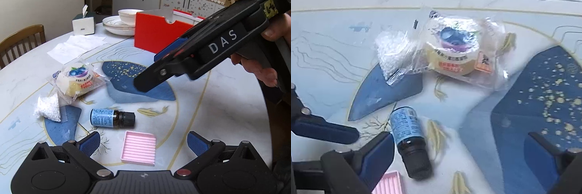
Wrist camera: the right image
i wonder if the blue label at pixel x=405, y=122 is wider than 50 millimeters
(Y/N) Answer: N
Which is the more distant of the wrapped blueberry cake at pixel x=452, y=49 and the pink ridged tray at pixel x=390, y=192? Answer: Looks like the wrapped blueberry cake.
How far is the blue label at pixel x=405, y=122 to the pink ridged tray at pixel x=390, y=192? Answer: That's roughly 61 millimeters.
